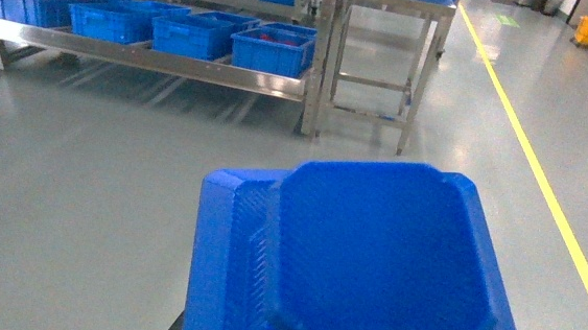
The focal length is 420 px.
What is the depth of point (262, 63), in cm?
205.7
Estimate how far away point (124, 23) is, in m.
2.11
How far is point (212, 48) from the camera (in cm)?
216.9
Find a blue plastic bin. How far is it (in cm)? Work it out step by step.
Pixel: (265, 49)
Opposite edges: (233, 43), (309, 58)
Size in pixels = √((309 − 233)² + (58 − 43)²) = 77 px
Actual size ≈ 39.7 cm
Depth = focal length × actual size / size in pixels = 420 × 39.7 / 77 = 216.5 cm
